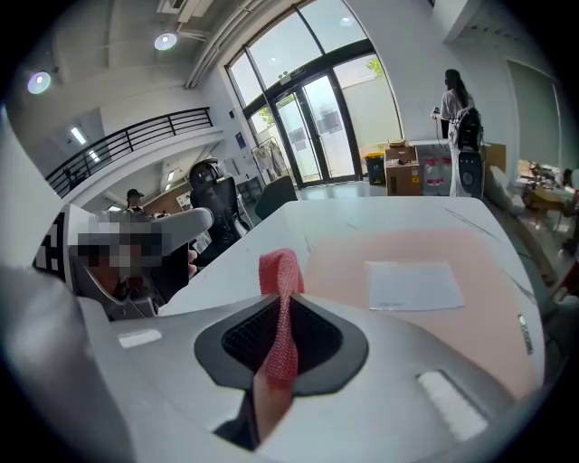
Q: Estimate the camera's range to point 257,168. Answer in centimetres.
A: It's roughly 372.6 centimetres from the lens.
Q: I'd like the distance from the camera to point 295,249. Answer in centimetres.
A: The camera is 31.6 centimetres from point 295,249.
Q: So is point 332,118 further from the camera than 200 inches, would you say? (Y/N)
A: N
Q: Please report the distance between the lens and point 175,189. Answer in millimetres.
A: Close to 4838 millimetres.
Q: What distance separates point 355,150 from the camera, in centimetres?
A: Its depth is about 234.7 centimetres.
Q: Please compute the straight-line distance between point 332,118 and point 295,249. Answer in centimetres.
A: Looks like 309.6 centimetres.
